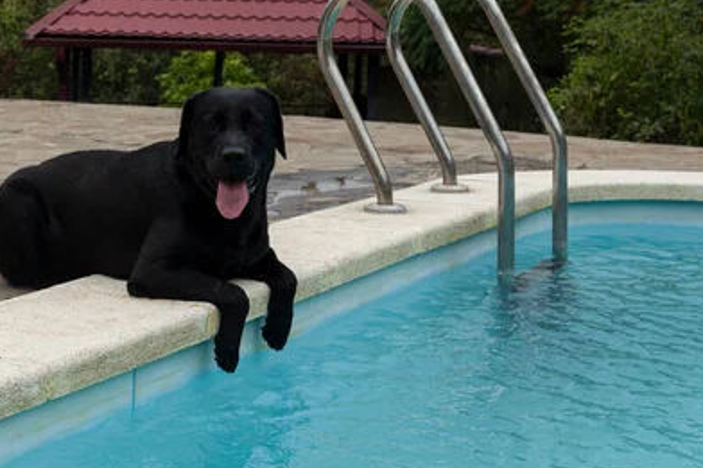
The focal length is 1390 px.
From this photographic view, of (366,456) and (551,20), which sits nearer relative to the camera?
(366,456)

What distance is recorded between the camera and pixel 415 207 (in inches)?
282

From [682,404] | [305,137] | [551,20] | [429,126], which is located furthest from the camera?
[551,20]

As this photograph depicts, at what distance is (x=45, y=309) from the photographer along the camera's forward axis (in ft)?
15.2

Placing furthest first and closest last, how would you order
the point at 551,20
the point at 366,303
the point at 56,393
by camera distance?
the point at 551,20 > the point at 366,303 > the point at 56,393

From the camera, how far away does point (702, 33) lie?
1407 centimetres

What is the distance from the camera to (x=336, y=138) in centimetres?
1120

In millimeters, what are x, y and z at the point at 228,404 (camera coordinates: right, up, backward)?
(-425, -589, -4805)

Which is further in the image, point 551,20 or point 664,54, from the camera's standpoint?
point 551,20

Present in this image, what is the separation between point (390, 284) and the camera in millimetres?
6330

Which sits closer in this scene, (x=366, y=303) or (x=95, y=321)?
(x=95, y=321)

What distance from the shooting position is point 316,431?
4652 mm

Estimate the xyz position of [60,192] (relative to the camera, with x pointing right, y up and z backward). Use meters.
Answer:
(-1.12, 0.16, -5.29)

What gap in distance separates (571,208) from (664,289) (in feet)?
4.95

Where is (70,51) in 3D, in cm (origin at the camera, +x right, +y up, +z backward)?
(-337, 220, -1654)

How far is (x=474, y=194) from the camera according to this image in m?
7.66

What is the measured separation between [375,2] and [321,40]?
63.3 ft

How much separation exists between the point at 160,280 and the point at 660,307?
269 centimetres

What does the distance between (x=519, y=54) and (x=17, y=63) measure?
21.5m

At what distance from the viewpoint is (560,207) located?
7.07 m

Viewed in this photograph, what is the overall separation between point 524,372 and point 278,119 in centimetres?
138

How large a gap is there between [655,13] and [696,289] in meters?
8.03

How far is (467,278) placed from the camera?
6875 millimetres
